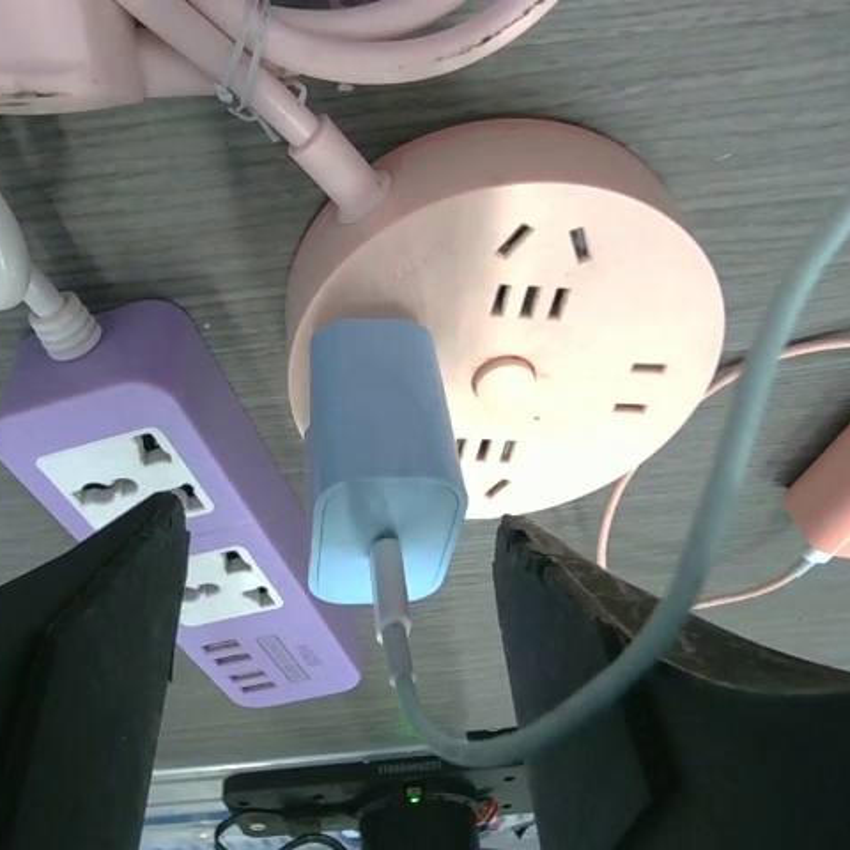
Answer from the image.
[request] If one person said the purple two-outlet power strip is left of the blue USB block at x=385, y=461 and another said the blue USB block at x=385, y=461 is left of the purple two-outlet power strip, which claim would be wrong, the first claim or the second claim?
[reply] the second claim
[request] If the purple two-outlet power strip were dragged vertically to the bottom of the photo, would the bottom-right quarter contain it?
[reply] no
